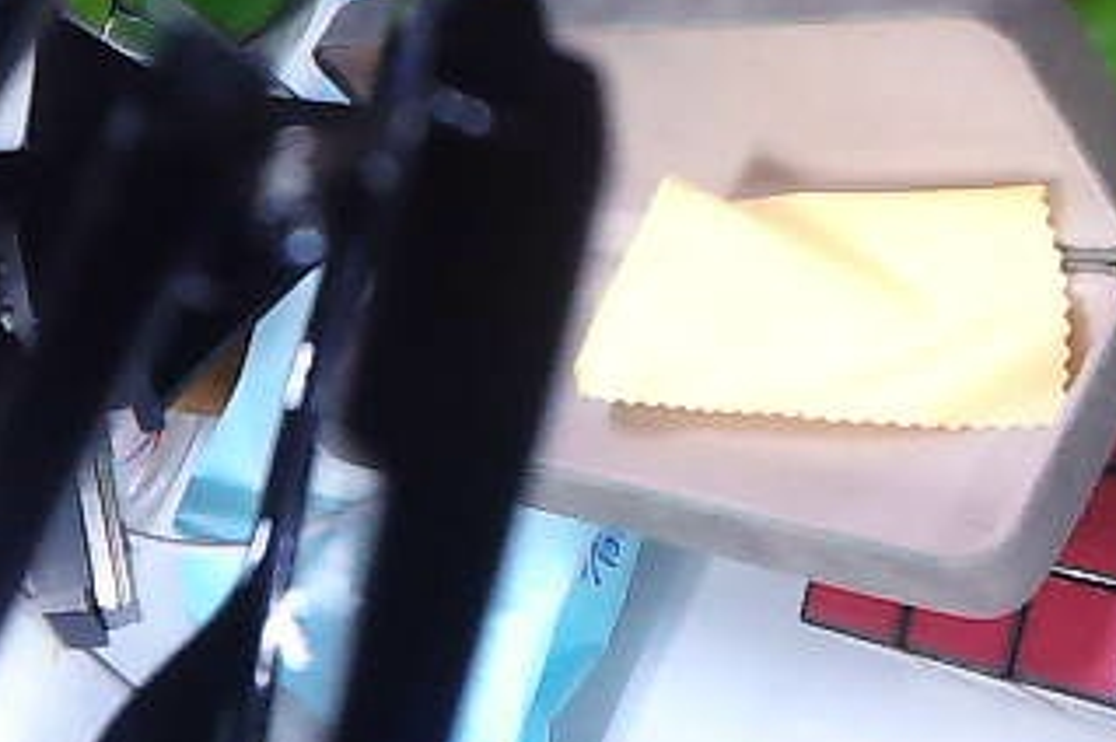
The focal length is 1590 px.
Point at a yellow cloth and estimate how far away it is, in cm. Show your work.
Location: (816, 306)
Opposite edges: (604, 299), (1066, 307)
Apparent size = √((1066 - 604)² + (307 - 299)²) = 462 px
Actual size ≈ 8.1 cm
Distance from the camera = focal length · actual size / apparent size = 1590 · 8.1 / 462 = 27.9 cm
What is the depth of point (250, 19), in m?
0.515
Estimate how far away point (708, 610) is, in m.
0.368
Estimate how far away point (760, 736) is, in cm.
35.0
